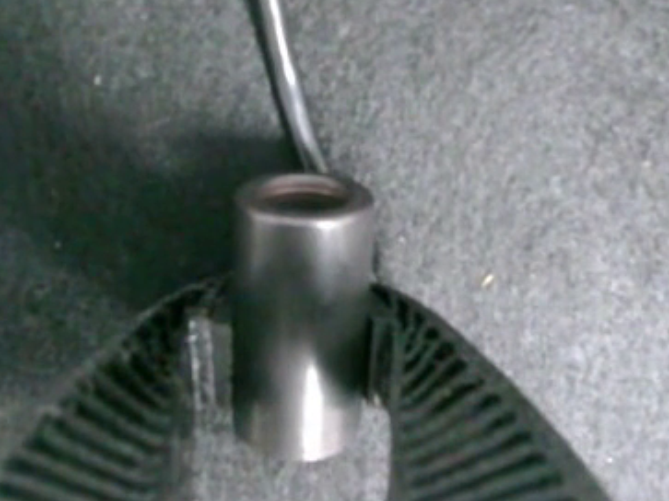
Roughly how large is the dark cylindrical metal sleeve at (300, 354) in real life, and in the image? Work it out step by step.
True span ≈ 3.8 cm
Endpoints: (297, 459), (306, 174)
Span in the image = √((306 − 297)² + (459 − 174)²) = 285 px
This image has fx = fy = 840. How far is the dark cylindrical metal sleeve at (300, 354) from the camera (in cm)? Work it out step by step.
Distance from the camera = focal length × true span ÷ span in the image = 840 × 3.8 ÷ 285 = 11.2 cm
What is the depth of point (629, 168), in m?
0.129
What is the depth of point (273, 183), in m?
0.113
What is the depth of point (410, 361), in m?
0.106
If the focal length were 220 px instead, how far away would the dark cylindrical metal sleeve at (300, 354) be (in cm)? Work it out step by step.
Distance from the camera = focal length × true span ÷ span in the image = 220 × 3.8 ÷ 285 = 2.9 cm
